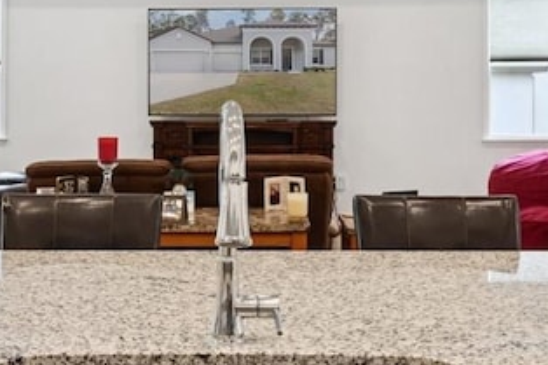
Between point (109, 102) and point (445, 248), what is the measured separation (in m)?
5.05

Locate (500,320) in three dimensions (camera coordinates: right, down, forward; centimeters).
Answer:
(32, 19, 114)

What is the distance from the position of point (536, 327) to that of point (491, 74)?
19.5 feet

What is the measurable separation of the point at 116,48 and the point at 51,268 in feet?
17.4

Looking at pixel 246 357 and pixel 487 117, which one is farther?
pixel 487 117

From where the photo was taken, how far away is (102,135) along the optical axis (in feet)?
21.3

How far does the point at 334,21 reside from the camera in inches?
252

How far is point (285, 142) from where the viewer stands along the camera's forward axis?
253 inches

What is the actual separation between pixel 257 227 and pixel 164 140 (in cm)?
305

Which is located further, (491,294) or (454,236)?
(454,236)

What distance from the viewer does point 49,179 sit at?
4.02m

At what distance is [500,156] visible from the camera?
6744 millimetres

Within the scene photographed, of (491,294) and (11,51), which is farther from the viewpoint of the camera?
(11,51)

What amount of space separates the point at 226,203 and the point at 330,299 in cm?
36

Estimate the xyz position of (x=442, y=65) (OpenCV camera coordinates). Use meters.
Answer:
(1.45, -1.01, 6.63)

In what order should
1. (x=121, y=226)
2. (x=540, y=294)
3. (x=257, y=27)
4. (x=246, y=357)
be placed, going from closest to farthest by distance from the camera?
1. (x=246, y=357)
2. (x=540, y=294)
3. (x=121, y=226)
4. (x=257, y=27)

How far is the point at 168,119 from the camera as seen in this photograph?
6481 mm

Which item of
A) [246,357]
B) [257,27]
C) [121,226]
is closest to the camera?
[246,357]

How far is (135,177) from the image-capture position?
13.0 feet

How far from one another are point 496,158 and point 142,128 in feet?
10.1

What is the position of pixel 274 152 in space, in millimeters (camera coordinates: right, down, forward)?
(4, -251, 6384)

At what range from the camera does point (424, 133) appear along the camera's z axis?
6676mm

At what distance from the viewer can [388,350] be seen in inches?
39.4
